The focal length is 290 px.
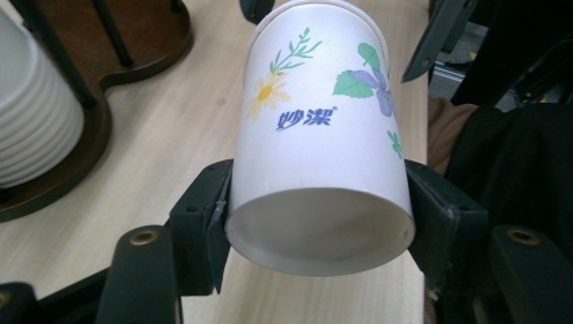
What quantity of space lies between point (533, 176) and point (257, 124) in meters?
0.263

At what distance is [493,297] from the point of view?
61 mm

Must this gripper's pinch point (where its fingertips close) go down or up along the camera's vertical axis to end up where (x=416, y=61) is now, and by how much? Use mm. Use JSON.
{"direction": "up", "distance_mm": 50}

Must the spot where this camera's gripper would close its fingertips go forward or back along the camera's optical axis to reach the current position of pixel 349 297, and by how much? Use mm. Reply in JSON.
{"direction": "forward", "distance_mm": 42}

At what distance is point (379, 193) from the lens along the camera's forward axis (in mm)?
64

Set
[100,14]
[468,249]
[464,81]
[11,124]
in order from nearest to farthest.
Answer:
[468,249] < [11,124] < [100,14] < [464,81]

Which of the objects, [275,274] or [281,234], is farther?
[275,274]

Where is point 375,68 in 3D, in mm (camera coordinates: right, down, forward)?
(26, -28, 86)

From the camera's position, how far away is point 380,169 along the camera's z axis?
0.223 ft

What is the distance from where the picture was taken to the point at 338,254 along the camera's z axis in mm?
85

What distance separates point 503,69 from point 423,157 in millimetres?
276

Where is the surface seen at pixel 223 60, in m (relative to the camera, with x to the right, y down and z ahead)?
(-0.048, -0.078, 0.222)

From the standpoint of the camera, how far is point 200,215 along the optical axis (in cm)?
6.5

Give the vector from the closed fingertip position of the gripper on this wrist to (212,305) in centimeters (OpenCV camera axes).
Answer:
(-4.6, 6.3, 3.0)

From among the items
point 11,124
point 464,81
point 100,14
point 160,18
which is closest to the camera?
point 11,124

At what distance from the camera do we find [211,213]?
0.231 ft

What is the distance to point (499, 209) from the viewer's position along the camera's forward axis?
234 millimetres

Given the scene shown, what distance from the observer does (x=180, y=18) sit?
22.2 cm

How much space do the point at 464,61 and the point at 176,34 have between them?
1.466 metres

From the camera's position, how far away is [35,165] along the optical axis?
14.2 cm

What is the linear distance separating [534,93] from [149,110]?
1.443 meters

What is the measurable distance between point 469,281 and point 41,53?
186 millimetres

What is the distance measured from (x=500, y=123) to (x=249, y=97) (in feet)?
0.987

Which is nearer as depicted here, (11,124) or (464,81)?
(11,124)

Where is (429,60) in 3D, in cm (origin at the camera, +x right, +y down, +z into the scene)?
(6.0, -4.3, 12.3)

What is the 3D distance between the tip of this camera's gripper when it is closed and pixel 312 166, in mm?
50

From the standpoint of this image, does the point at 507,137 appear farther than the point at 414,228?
Yes
